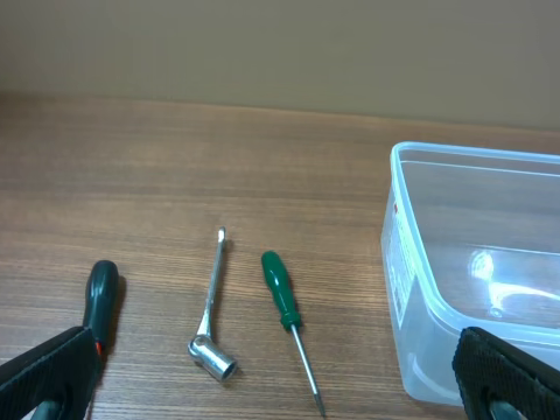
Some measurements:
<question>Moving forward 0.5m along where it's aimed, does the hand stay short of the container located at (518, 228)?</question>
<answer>no</answer>
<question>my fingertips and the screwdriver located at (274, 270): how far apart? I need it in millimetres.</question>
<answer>216mm</answer>
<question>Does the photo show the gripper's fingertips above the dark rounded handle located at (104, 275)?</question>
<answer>no</answer>
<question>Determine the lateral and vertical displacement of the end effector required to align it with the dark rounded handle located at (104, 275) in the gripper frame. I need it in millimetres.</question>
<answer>left 132mm; down 98mm</answer>
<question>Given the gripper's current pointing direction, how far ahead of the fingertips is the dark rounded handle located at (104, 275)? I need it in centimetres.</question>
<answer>16.3cm</answer>
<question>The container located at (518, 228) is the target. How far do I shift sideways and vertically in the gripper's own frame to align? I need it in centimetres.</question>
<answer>right 21.1cm; down 8.8cm</answer>
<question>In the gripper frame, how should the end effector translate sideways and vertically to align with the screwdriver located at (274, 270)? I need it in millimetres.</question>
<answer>left 4mm; down 108mm</answer>
